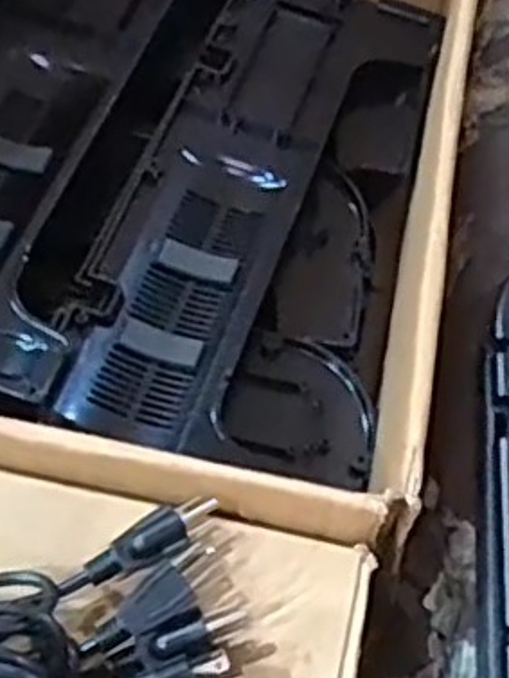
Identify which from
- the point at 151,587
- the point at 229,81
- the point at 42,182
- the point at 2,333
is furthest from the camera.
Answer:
the point at 229,81

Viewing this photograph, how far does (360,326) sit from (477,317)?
5.24 inches

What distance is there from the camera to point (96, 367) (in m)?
0.669

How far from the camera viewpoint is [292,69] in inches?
32.24

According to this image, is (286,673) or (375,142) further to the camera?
(375,142)

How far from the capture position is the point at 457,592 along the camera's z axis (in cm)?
54.8

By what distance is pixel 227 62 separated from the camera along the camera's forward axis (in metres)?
0.816

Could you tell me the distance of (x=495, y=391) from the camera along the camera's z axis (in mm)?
566

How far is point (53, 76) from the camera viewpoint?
2.544ft

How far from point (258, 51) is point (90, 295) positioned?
264mm

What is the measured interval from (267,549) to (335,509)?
0.043 meters

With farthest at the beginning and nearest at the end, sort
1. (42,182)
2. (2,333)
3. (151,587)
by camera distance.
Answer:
(42,182)
(2,333)
(151,587)

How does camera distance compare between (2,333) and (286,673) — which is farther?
(2,333)

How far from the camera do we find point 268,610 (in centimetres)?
49.8

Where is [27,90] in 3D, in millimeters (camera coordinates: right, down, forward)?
(-167, -182, 769)

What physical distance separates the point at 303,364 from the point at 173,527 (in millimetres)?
257

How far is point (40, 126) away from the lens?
0.759 m

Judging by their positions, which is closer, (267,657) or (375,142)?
(267,657)

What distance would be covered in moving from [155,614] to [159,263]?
30.4 cm

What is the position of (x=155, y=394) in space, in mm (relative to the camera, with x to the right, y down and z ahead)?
(-64, 36, 669)

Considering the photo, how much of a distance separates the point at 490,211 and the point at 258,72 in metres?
0.239

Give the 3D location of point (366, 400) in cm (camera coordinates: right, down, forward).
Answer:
(7.6, 4.2, 70.5)

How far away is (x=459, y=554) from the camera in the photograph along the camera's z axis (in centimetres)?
56.7
